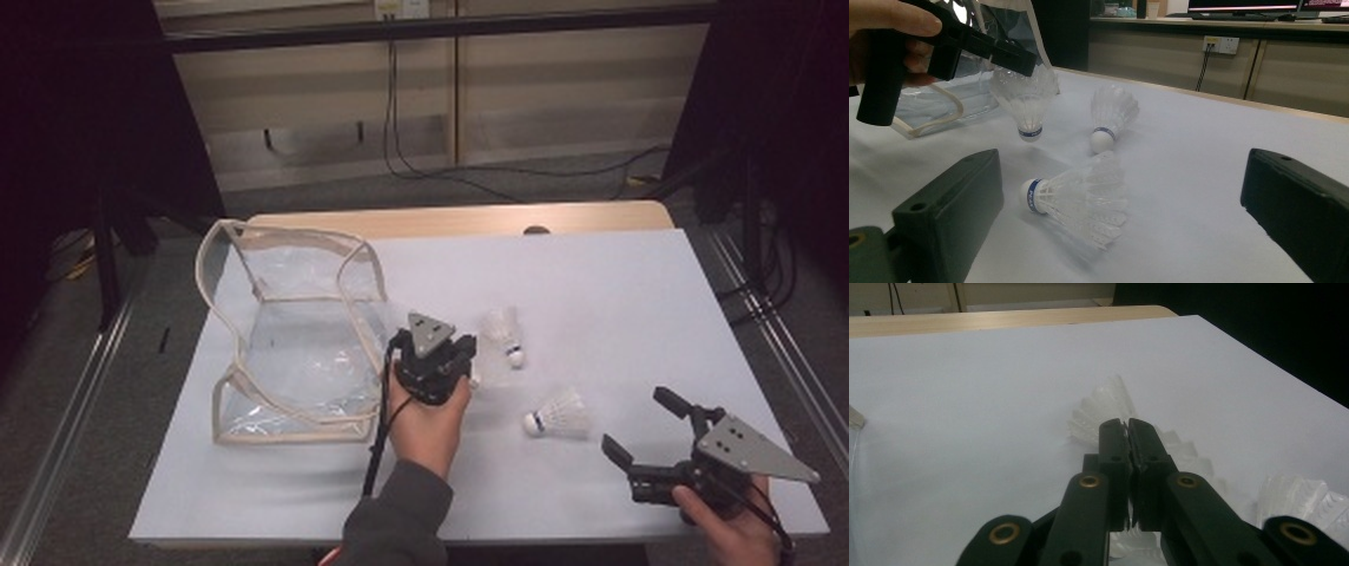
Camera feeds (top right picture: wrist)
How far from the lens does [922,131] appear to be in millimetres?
323

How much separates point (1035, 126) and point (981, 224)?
8.14 inches

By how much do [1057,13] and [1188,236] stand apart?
1.268 m

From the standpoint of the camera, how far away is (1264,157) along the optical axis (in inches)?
3.35

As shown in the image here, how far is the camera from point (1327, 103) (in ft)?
3.989

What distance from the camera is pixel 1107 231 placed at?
7.05 inches

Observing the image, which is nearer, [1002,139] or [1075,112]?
[1002,139]

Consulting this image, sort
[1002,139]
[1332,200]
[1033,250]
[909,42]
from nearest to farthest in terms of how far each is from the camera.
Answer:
[1332,200], [1033,250], [909,42], [1002,139]

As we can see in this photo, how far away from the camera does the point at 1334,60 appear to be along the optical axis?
114.5cm

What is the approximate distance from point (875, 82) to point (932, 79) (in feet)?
0.129

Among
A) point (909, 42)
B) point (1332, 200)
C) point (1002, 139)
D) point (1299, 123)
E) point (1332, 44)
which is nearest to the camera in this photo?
point (1332, 200)

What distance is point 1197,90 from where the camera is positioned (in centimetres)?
150.2

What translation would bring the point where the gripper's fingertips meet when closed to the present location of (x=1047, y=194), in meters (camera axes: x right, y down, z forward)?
(-0.044, 0.030, 0.067)

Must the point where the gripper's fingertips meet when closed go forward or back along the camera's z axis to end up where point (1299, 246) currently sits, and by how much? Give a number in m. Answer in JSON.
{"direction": "back", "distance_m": 0.040}

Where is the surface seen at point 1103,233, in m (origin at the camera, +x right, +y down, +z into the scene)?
(0.003, 0.064, 0.177)

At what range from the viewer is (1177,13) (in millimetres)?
1626

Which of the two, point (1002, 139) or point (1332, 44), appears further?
point (1332, 44)

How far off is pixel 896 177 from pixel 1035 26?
0.902 ft

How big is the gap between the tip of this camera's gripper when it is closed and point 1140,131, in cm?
22.6

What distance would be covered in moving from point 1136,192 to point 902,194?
0.668ft

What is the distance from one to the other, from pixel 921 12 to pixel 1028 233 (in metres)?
0.174

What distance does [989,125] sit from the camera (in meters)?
0.352

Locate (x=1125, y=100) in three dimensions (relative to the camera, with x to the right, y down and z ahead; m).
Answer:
(0.031, -0.047, 0.298)

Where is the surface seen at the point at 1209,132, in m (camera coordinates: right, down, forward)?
(0.142, -0.011, 0.329)

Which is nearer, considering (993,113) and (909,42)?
(909,42)

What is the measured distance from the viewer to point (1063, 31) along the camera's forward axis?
1276 millimetres

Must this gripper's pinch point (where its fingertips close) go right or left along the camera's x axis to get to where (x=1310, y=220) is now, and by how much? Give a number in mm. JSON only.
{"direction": "right", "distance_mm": 48}
